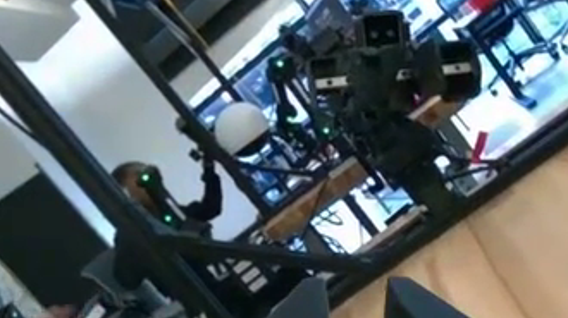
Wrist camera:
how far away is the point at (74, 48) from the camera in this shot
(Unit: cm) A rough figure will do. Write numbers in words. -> three hundred ninety-nine centimetres
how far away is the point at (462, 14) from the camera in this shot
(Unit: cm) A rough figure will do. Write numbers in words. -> four hundred two centimetres
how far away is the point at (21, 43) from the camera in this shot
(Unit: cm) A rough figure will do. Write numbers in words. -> three hundred sixty-two centimetres
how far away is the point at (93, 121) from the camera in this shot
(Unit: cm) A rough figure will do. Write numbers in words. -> three hundred ninety-eight centimetres
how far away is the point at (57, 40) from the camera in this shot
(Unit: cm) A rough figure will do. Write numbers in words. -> three hundred eighty-four centimetres
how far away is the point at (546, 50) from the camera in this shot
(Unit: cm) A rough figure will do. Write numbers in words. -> three hundred ninety-six centimetres
